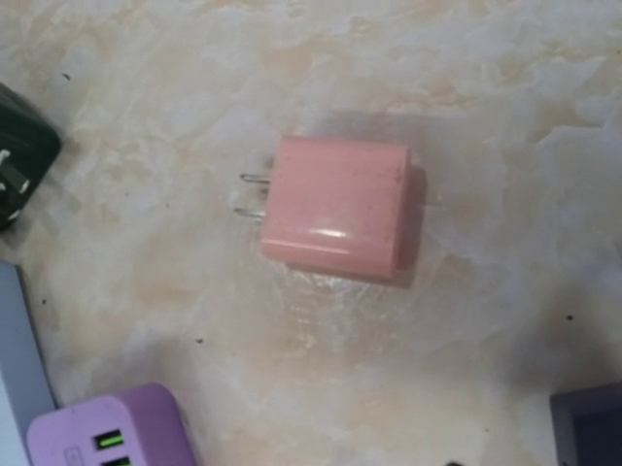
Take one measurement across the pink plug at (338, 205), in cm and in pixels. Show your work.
Actual size ≈ 4.2 cm
Edges: (268, 198), (404, 213)
Size in the image = √((404 − 268)² + (213 − 198)²) = 137 px
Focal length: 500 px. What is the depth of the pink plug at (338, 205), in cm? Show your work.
Distance = focal length × actual size / size in the image = 500 × 4.2 / 137 = 15.3 cm
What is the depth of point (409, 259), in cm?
16.8
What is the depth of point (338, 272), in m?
0.173
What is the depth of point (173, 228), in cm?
19.1
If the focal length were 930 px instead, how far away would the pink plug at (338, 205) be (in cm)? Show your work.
Distance = focal length × actual size / size in the image = 930 × 4.2 / 137 = 28.5 cm
